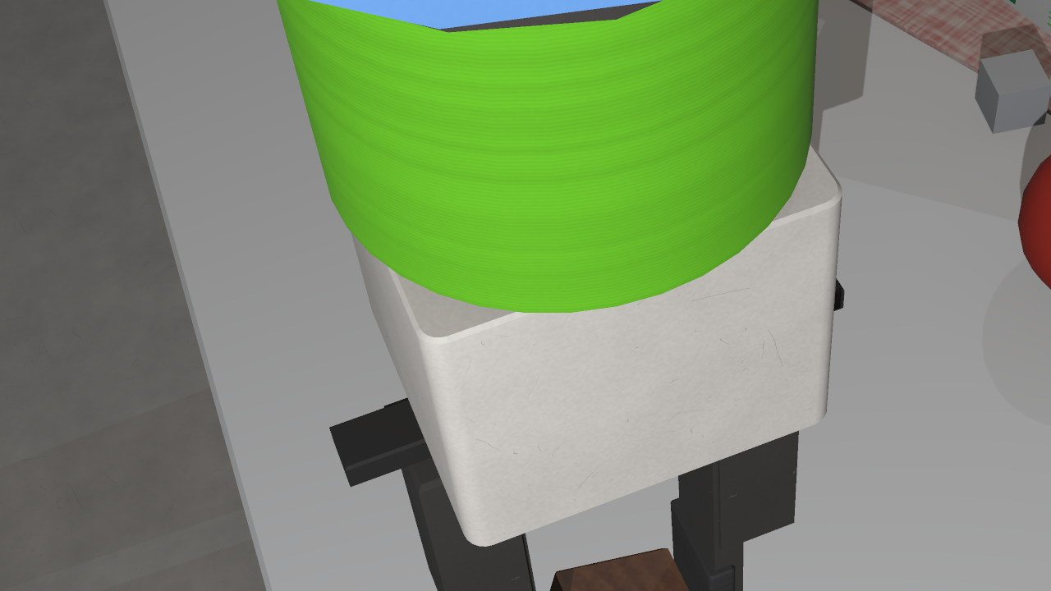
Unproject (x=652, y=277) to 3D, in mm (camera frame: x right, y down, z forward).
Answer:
(17, -2, 229)

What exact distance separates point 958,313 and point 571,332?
38.5 cm

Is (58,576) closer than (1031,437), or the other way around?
(1031,437)

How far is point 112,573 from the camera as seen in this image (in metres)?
1.410

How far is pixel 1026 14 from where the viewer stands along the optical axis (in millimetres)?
685

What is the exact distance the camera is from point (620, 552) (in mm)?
552

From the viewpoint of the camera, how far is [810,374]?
10.81 inches

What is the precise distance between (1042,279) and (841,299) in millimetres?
302

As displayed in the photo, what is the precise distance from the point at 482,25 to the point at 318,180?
49.2 centimetres

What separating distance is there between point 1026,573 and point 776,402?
29.0 centimetres

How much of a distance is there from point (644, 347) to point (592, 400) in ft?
0.040

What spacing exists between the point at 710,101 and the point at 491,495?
8.5cm

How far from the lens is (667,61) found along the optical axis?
20.0 cm

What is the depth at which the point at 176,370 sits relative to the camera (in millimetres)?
1539

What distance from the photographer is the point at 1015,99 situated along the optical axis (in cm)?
63.6

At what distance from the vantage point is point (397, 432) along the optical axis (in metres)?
0.294

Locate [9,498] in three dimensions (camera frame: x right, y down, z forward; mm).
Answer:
(-447, 176, 1468)

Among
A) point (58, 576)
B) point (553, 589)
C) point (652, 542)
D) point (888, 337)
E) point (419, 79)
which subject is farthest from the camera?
point (58, 576)

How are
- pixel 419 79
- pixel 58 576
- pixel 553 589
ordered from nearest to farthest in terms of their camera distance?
pixel 419 79 < pixel 553 589 < pixel 58 576

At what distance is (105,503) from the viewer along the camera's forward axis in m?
1.455

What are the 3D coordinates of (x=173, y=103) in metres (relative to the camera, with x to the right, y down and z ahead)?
(-0.147, -0.081, 0.709)

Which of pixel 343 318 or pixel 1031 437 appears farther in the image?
pixel 343 318
